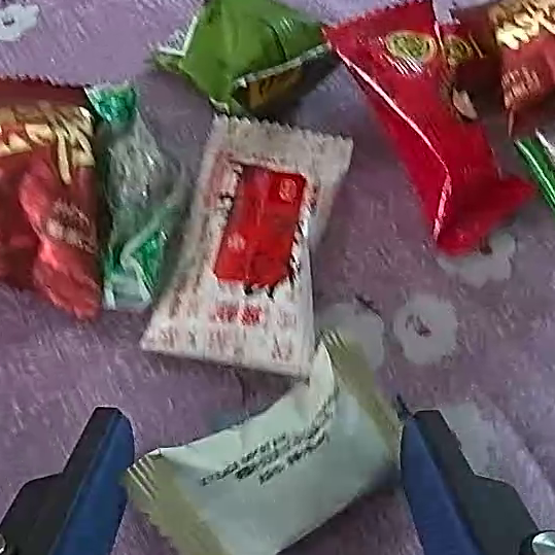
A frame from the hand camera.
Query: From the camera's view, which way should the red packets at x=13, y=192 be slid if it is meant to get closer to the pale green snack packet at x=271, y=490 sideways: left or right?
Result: Right.
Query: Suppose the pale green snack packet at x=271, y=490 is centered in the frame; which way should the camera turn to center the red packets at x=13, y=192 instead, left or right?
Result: Left.
